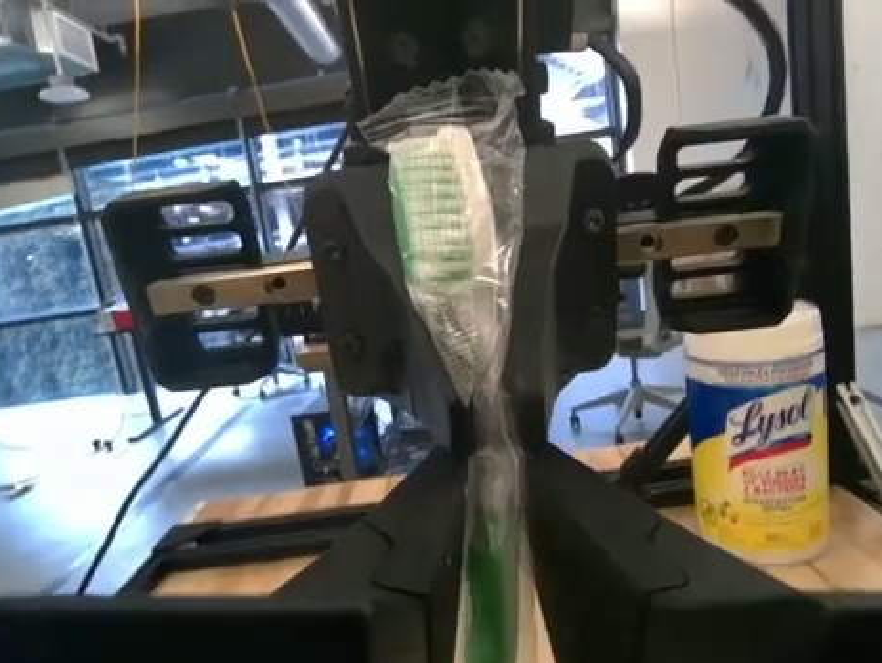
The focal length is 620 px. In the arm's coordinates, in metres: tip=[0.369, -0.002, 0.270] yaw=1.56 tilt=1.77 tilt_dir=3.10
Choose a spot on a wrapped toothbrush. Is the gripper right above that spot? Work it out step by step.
Wrapped toothbrush: at (466, 381)
Where the gripper would land: (498, 457)
Gap right in the image ≈ -0.004 m
Gap up in the image ≈ -0.005 m (measured in the arm's xy plane; from this camera angle, the point appears above the landing spot)
Image right, in the arm's axes = (cos(yaw), sin(yaw)) = (cos(1.56), sin(1.56)) = (0.011, 1.000)
Image up, in the arm's axes = (-sin(yaw), cos(yaw)) = (-1.000, 0.011)
Move = gap right × image right + gap up × image up = -0.004 × (0.011, 1.000) + (-0.005) × (-1.000, 0.011) = (0.005, -0.004) m
Goal = tip + move = (0.369, -0.002) + (0.005, -0.004) = (0.374, -0.006) m
Distance to move = √(0.005² + (-0.004)²) = 0.006 m
Lined up (within 0.02 m)? 0.006 < 0.02, so yes
